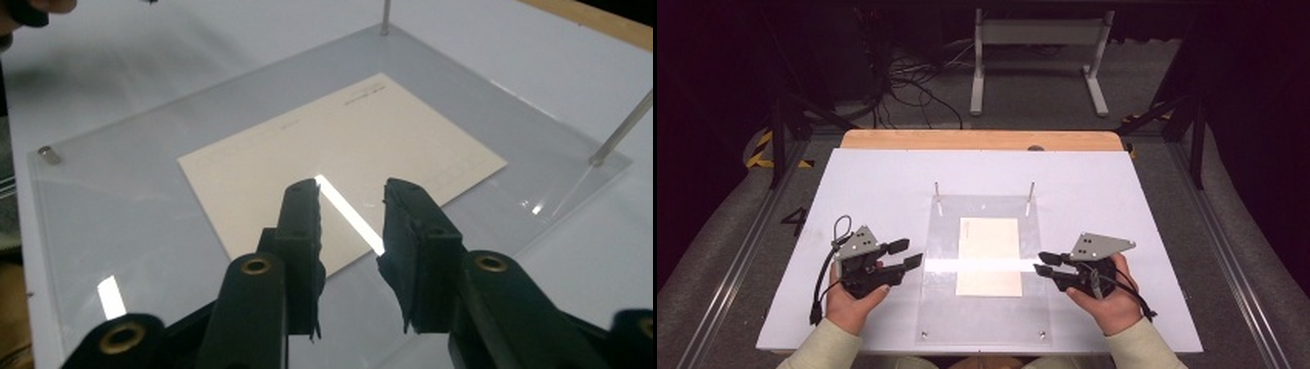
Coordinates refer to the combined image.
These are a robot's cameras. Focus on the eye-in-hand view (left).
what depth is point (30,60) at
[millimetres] 331mm
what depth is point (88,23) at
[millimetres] 376mm
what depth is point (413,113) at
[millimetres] 275mm
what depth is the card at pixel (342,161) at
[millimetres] 242mm
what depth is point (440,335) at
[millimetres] 170mm
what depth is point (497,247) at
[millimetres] 199mm
